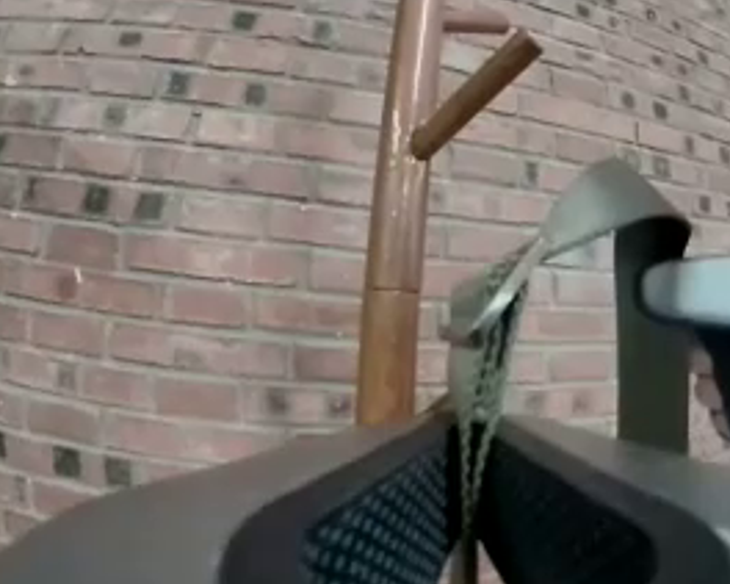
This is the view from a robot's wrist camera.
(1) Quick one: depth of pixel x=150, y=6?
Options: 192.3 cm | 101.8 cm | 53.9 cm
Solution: 53.9 cm
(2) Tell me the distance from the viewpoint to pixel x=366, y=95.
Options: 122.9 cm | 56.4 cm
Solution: 56.4 cm
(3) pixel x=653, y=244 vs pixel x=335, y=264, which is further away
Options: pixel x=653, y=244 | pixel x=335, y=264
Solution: pixel x=335, y=264
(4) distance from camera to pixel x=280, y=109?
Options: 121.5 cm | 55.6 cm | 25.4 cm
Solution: 55.6 cm
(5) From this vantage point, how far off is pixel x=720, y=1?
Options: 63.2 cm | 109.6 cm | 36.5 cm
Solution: 63.2 cm
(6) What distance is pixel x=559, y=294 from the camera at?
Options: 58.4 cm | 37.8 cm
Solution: 58.4 cm
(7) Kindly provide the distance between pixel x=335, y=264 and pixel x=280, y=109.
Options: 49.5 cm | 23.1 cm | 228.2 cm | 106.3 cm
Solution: 23.1 cm
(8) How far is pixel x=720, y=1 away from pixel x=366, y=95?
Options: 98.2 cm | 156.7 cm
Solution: 98.2 cm
